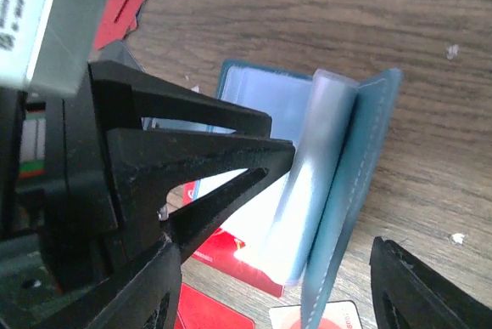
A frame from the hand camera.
Operator: Give the up/down error between the gripper's forward axis and the red card @ (212, 323), measured in the wrist camera view. Use centimetres. Reply in plain English.
Robot: Estimate: 13.1 centimetres down.
Operator: Please report the distance between the lens and the red card @ (212, 323). Use centimetres. Reply in plain English.
Robot: I'd say 21.8 centimetres.
Operator: In this wrist-cam shot, is the red card @ (212, 323) on the left or the right side of the fingers? Reply in plain English.
Robot: Looks like left.
